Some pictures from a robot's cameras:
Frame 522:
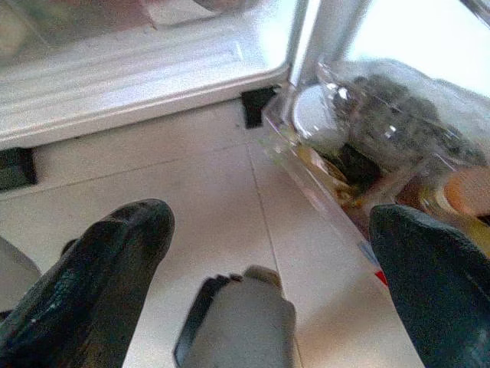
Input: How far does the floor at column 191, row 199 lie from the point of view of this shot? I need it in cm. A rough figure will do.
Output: 57
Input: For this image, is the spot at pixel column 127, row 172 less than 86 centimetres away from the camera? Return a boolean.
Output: true
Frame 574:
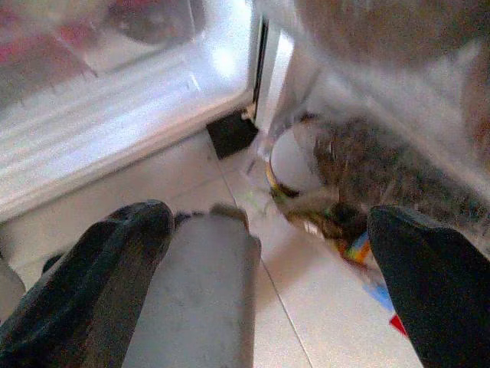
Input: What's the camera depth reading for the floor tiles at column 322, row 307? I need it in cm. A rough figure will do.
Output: 51
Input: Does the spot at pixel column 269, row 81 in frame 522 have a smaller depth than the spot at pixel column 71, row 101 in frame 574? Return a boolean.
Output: false
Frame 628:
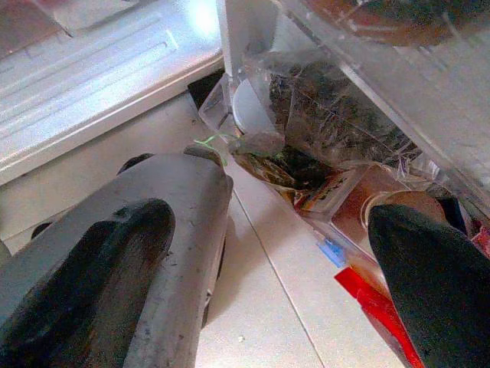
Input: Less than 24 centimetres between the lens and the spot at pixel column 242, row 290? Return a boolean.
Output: false
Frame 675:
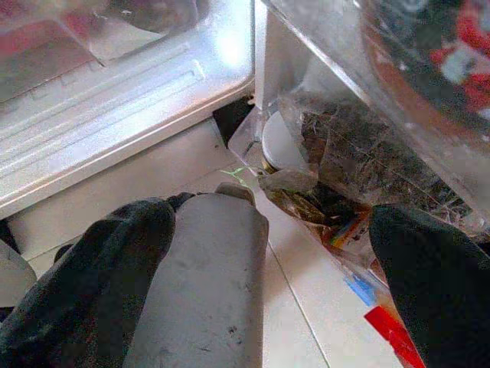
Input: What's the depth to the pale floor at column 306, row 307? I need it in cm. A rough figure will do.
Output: 51
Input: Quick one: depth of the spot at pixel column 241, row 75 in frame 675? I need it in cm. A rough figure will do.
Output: 45
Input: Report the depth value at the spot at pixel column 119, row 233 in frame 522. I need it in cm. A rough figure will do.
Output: 7
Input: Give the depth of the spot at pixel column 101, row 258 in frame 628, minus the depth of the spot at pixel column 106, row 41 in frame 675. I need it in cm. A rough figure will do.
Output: -36
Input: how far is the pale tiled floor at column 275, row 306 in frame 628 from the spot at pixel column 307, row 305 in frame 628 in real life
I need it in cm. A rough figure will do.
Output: 5
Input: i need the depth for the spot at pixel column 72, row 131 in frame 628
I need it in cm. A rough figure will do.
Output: 45
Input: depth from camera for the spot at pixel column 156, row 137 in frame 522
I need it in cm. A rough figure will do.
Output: 58
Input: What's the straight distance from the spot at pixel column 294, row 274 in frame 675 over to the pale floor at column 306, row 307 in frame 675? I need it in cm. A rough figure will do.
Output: 6
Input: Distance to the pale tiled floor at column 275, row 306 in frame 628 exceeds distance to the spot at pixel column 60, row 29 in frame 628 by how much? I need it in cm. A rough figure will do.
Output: 10
